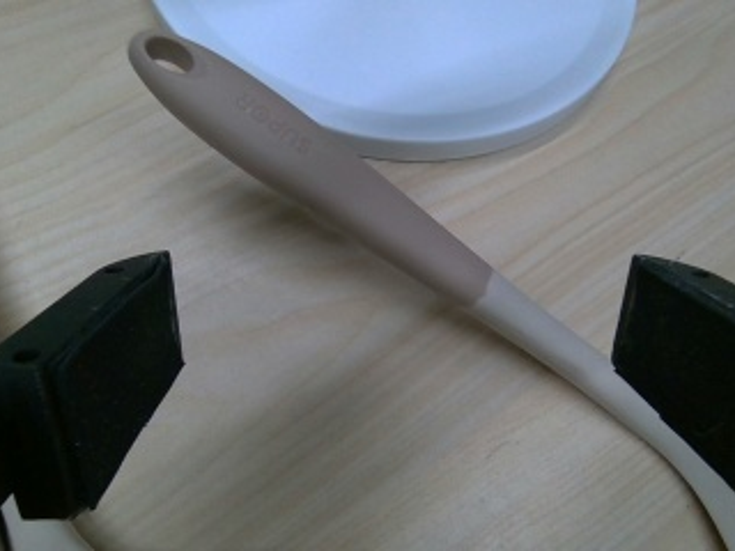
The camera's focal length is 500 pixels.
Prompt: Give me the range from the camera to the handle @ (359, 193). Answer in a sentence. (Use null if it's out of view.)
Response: The handle @ (359, 193) sits about 136 mm away.

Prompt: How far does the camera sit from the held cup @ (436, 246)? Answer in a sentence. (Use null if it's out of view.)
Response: null

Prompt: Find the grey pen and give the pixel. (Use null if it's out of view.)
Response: null

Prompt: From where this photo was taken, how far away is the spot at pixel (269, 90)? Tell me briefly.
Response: 136 mm from the camera.

